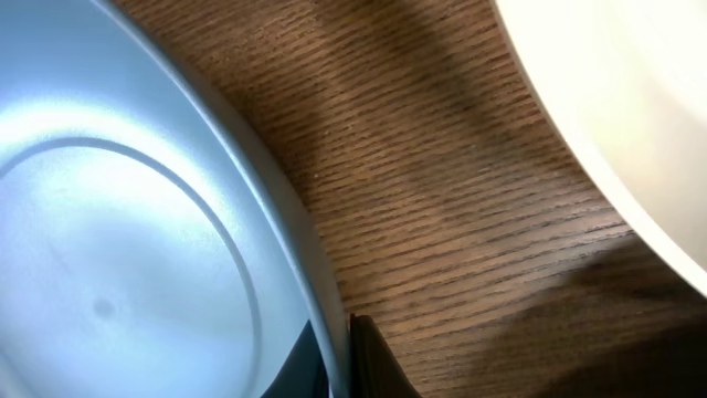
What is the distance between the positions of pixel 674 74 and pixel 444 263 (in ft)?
0.229

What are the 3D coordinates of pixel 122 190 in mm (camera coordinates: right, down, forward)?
(-71, -2, 111)

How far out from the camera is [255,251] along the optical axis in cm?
10.6

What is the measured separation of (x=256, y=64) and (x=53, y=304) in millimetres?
113

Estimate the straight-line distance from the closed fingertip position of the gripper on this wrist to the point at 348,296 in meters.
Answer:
0.015

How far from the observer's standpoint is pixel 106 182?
11.1 cm

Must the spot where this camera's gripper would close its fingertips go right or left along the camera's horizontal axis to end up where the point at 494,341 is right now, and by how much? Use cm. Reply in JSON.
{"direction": "right", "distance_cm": 4.2}

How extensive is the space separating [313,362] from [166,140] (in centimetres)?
7.5

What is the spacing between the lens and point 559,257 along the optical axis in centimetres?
9.6

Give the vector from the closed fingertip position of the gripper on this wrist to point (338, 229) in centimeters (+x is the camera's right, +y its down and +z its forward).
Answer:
(-0.3, -2.6, 1.0)

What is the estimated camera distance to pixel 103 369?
0.129 metres

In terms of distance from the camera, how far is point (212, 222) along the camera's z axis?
107mm

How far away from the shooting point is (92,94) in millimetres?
103

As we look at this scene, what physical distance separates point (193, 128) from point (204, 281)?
48mm

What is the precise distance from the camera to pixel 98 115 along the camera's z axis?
105mm

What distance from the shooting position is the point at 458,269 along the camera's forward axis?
0.101 m

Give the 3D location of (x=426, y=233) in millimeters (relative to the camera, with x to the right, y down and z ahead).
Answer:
(22, 10, 101)

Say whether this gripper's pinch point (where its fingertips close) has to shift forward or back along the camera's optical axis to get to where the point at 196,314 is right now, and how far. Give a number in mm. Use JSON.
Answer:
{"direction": "forward", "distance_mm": 22}

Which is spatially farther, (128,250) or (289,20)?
(128,250)

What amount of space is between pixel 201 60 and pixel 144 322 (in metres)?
0.089

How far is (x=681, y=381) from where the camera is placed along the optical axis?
9.8 centimetres

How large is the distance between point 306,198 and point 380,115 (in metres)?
0.032

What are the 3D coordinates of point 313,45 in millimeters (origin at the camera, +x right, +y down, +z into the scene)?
(-10, -40, 95)

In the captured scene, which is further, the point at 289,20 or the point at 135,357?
the point at 135,357
